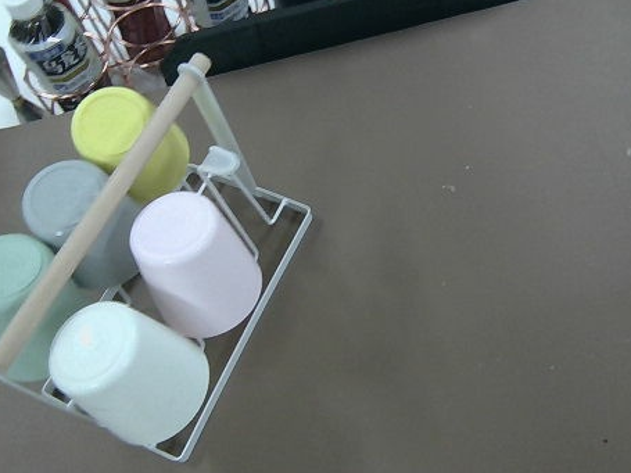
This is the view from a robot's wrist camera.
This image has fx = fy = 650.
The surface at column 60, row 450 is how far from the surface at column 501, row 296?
approx. 36.7 cm
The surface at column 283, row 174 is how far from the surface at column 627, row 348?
approx. 32.7 cm
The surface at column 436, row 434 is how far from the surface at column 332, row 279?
approx. 15.1 cm
